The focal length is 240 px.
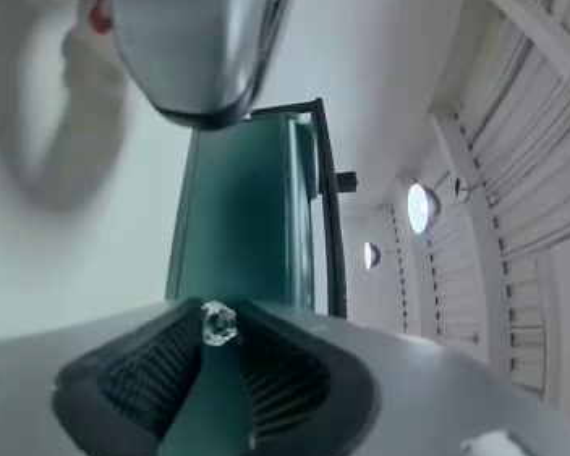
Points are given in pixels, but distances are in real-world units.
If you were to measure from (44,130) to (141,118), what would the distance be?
102 millimetres

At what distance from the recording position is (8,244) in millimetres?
64

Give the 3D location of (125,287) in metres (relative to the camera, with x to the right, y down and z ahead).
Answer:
(-0.105, 0.044, 0.144)

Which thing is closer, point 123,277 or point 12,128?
point 12,128

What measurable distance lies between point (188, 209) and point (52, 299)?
0.12m

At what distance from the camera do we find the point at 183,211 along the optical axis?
0.19 m

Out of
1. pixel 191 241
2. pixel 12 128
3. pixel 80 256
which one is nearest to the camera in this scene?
pixel 12 128

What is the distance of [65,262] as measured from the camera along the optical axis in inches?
3.79

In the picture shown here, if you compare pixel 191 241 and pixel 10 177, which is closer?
pixel 10 177

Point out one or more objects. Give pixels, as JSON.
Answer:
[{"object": "box", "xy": [251, 206]}, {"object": "small clear stud", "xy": [219, 325]}]

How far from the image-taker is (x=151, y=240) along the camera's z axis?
17.8 cm

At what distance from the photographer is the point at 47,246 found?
85mm

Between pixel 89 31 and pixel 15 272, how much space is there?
0.15 m

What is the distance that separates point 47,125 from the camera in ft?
0.26

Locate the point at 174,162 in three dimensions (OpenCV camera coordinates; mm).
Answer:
(-108, -64, 217)

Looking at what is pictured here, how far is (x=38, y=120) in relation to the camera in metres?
0.07

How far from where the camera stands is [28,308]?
71mm

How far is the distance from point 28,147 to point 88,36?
0.285 feet
